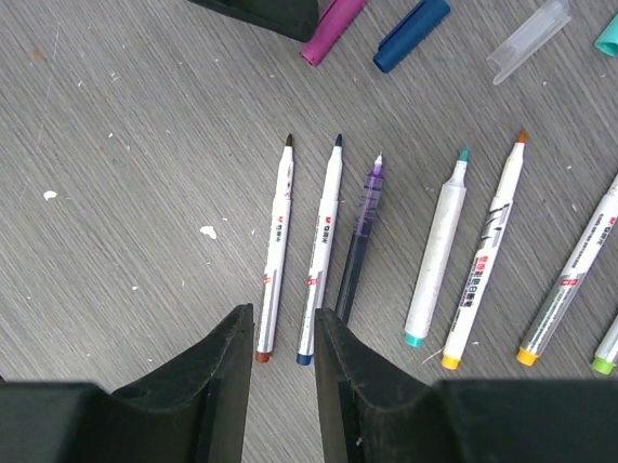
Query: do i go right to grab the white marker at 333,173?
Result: Yes
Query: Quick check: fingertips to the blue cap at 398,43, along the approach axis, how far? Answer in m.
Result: 0.141 metres
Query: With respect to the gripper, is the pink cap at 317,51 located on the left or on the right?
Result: Right
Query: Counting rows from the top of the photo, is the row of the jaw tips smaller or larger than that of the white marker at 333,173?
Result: Larger
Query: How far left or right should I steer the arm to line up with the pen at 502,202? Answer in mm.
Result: 115 millimetres right
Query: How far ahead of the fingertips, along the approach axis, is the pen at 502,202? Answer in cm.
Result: 8.6 centimetres
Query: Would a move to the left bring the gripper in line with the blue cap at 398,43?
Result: No
